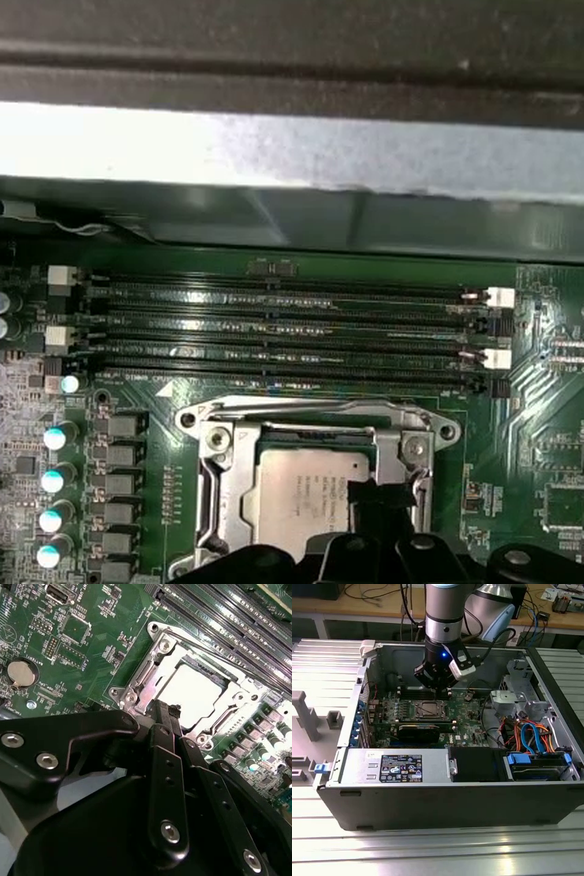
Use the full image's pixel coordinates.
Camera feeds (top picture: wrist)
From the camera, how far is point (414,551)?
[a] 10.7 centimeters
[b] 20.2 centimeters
[a]
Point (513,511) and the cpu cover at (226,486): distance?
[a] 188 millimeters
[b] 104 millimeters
[b]
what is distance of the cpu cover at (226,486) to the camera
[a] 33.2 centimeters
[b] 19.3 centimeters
[b]
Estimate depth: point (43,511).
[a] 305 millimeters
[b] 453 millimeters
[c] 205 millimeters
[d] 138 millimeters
[c]
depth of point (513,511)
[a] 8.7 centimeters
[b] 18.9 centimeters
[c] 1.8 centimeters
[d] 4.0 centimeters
[b]
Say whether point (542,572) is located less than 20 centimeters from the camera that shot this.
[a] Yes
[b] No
[a]
